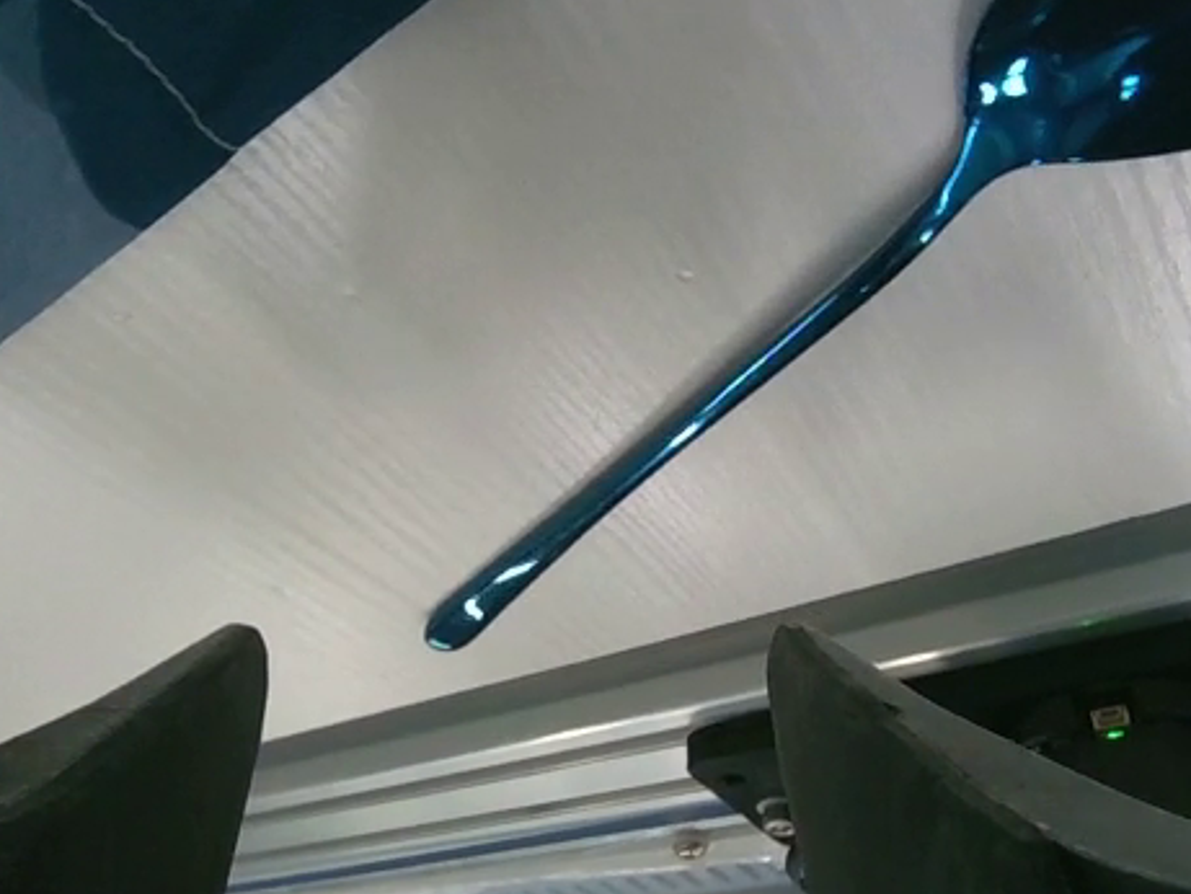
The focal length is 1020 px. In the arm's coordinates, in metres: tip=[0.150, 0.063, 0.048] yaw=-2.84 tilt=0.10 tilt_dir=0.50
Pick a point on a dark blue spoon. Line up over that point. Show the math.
Dark blue spoon: pixel (1187, 11)
Going straight down, the gripper lands at: (539, 434)
Error right in the picture ~ 0.063 m
Error up in the picture ~ 0.083 m
Picture right, in the arm's axes = (cos(yaw), sin(yaw)) = (cos(-2.84), sin(-2.84)) = (-0.955, -0.297)
Picture up, in the arm's axes = (-sin(yaw), cos(yaw)) = (0.297, -0.955)
Move = error right * picture right + error up * picture up = 0.063 * (-0.955, -0.297) + 0.083 * (0.297, -0.955) = (-0.036, -0.098) m
Goal = tip + move = (0.150, 0.063) + (-0.036, -0.098) = (0.114, -0.035) m
Distance to move = sqrt((-0.036)**2 + (-0.098)**2) = 0.104 m
Lined up before moving (within 0.02 m)? 0.104 >= 0.02, so no
